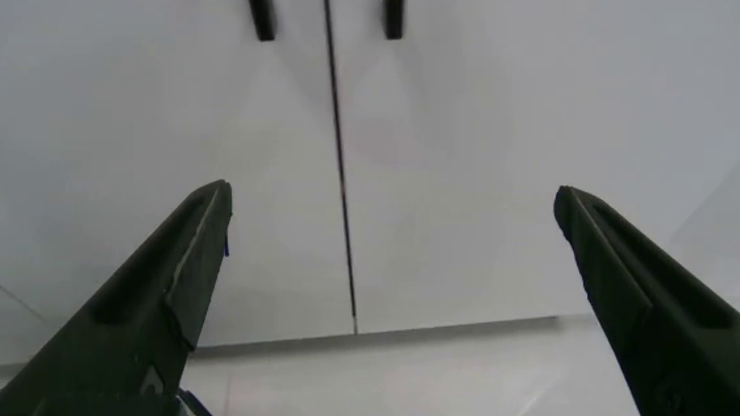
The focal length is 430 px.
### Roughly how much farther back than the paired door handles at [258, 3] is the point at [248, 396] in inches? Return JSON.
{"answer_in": 15.1}

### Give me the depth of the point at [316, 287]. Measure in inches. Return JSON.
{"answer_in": 20.0}

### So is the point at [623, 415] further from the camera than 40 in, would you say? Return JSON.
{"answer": false}

